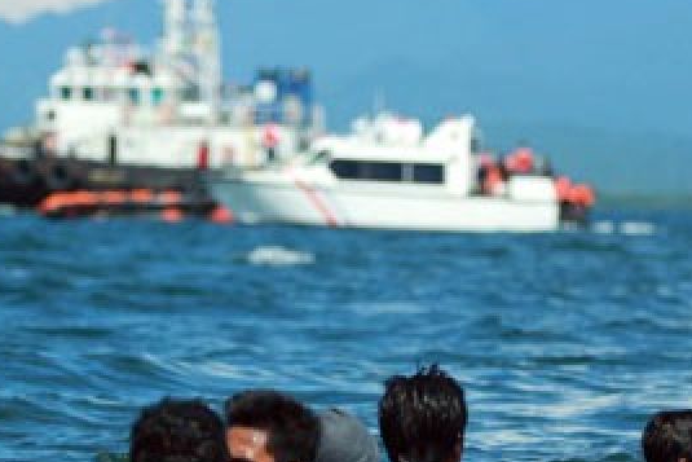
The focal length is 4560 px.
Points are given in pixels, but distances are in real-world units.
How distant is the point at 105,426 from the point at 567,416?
396 cm

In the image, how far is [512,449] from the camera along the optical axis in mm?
28593

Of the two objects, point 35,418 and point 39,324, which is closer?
point 35,418

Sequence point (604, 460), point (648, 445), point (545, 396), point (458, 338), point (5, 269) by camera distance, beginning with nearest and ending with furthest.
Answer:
1. point (648, 445)
2. point (604, 460)
3. point (545, 396)
4. point (458, 338)
5. point (5, 269)

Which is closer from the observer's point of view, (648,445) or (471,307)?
(648,445)

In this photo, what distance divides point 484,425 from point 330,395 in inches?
172

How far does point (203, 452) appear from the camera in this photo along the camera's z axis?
15229mm

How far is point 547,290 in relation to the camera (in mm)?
72511

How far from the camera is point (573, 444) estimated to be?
29360mm

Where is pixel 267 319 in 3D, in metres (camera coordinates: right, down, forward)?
(-0.94, 1.04, 54.09)

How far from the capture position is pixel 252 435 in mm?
16074

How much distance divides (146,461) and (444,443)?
2.23 m

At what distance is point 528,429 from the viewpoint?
1222 inches

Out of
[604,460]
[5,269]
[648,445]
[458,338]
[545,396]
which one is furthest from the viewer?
[5,269]

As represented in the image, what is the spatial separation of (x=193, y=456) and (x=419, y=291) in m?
54.9

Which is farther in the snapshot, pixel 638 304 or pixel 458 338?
pixel 638 304

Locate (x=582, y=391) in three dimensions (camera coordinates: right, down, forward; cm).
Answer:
(193, 130, 3707)

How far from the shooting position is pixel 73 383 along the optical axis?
3589cm

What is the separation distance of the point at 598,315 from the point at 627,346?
11.5m

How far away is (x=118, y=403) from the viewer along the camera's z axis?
33.6 meters

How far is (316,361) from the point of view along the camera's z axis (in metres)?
42.1

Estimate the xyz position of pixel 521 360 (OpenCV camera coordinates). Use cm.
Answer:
(166, 122, 4297)

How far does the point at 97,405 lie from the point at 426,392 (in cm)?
1622
